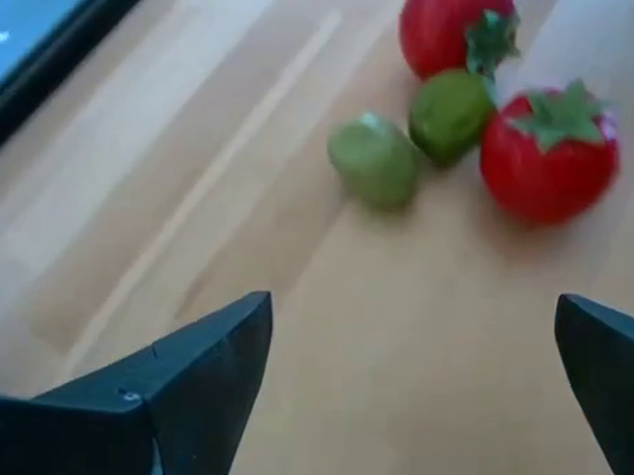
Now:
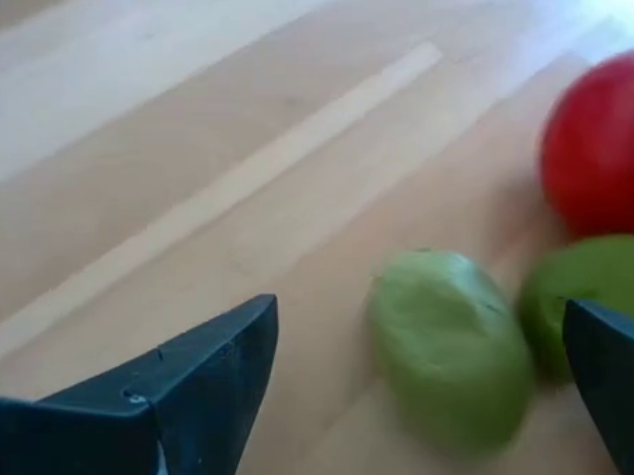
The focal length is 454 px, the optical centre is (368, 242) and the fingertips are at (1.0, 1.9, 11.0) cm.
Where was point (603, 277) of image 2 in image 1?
[436, 95]
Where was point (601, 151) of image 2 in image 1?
[423, 30]
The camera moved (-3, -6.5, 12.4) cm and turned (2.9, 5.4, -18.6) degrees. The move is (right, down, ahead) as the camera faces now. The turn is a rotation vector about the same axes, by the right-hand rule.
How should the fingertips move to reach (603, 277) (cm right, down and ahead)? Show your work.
Match in image 1: (436, 95)
Lens distortion: small
Corrected for the turn = (436, 95) rotated by (-2.9, -5.4, 18.6) degrees = (431, 143)
Parallax in x = 431 − 603 = -172 px
Pixels from centre = 431 − 368 = 63 px
Depth = (focal length × move right − pixels from centre × move ahead) ÷ parallax = (454 × (-3) − 63 × 12.4) ÷ (-172) = (-1362 − 781.2) ÷ (-172) = -2143.2 ÷ (-172) = 12.5 cm
Right of the camera = (x − centre x) × depth ÷ focal length = (603 − 368) × 12.5 ÷ 454 = 6.5 cm
Down from the camera = (y − centre y) × depth ÷ focal length = (277 − 242) × 12.5 ÷ 454 = 1.0 cm
From the fingertips = (right, down, depth) − fingertips = (6.5, 1.0, 12.5) − (1.0, 1.9, 11.0) = (5.5, -0.9, 1.5) cm
If I closed now, would that point be between the fingertips? no
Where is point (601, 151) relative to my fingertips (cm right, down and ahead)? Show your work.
Match in image 1: (423, 30)
Lens distortion: small
Corrected for the turn = (423, 30) rotated by (-2.9, -5.4, 18.6) degrees = (439, 80)
Parallax in x = 439 − 601 = -162 px
Pixels from centre = 439 − 368 = 71 px
Depth = (focal length × move right − pixels from centre × move ahead) ÷ parallax = (454 × (-3) − 71 × 12.4) ÷ (-162) = (-1362 − 880.4) ÷ (-162) = -2242.4 ÷ (-162) = 13.8 cm
Right of the camera = (x − centre x) × depth ÷ focal length = (601 − 368) × 13.8 ÷ 454 = 7.1 cm
Down from the camera = (y − centre y) × depth ÷ focal length = (151 − 242) × 13.8 ÷ 454 = -2.8 cm
From the fingertips = (right, down, depth) − fingertips = (7.1, -2.8, 13.8) − (1.0, 1.9, 11.0) = (6.1, -4.7, 2.8) cm
If I closed now, would that point be between the fingertips? no
